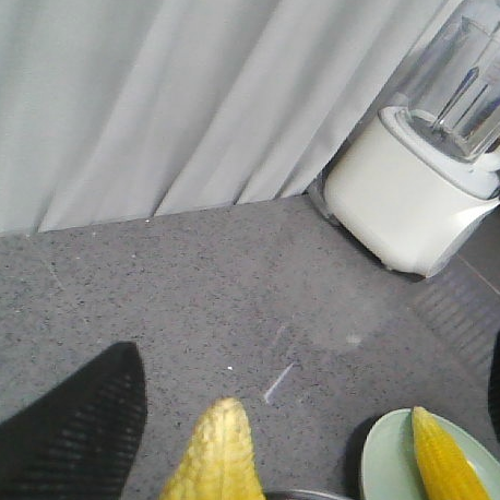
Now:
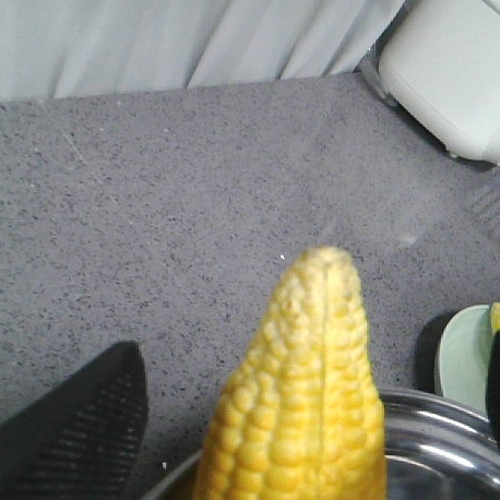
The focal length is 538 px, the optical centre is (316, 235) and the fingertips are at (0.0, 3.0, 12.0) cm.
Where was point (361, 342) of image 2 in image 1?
[248, 457]
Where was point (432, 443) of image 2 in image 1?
out of view
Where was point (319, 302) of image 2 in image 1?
[220, 434]
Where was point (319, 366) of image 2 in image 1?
[219, 473]
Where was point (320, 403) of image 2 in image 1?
[219, 497]
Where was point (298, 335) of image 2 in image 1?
[207, 455]
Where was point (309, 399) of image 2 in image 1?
[212, 494]
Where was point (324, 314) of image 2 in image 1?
[223, 442]
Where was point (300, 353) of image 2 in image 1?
[208, 466]
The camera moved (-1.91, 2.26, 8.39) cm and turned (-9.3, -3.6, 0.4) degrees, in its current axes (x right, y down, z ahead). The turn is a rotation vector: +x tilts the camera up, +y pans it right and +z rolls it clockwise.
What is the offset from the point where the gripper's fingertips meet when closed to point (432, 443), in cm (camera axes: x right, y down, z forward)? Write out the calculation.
Same point in image 1: out of view, so can't triangulate
Depth ~ 20.3 cm
Right of the camera = (x - centre x) * depth / focal length = (432 - 316) * 20.3 / 538 = 4.4 cm
Down from the camera = (y - centre y) * depth / focal length = (443 - 235) * 20.3 / 538 = 7.8 cm
Offset = (right, down, depth) - fingertips = (4.4, 7.8, 20.3) - (0.0, 3.0, 12.0) = (4.4, 4.8, 8.3) cm
Between the fingers? no
